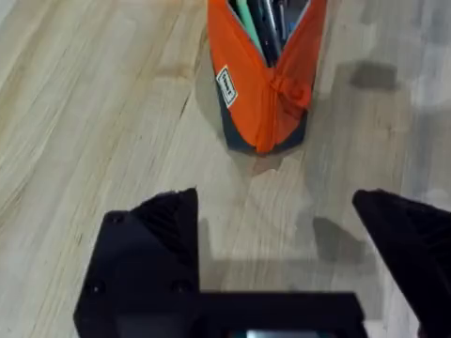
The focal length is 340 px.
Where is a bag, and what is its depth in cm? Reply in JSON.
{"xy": [265, 92], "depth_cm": 27.9}
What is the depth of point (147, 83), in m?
0.393
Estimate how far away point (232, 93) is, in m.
0.325
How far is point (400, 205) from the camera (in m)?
0.179
